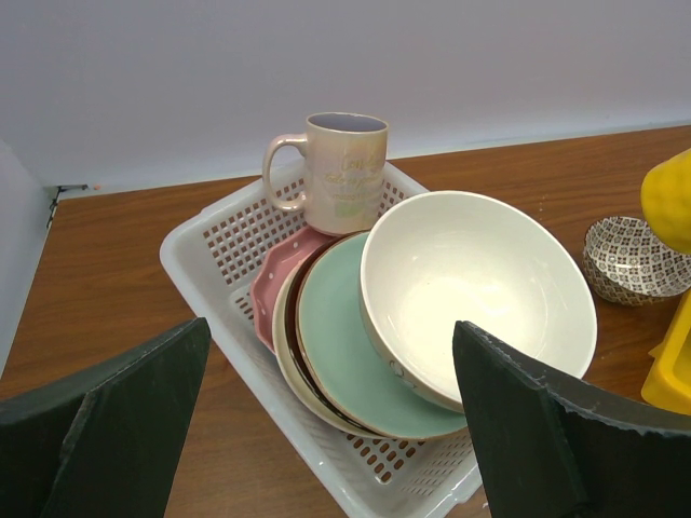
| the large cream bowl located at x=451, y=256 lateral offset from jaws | 99 mm to the right |
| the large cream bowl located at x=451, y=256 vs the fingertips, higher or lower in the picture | higher |
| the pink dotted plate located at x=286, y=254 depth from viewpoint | 470 mm |
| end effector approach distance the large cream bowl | 175 mm |
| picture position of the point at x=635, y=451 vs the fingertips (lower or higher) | lower |
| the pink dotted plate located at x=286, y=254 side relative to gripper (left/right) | left |
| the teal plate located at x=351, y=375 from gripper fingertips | 205 mm |
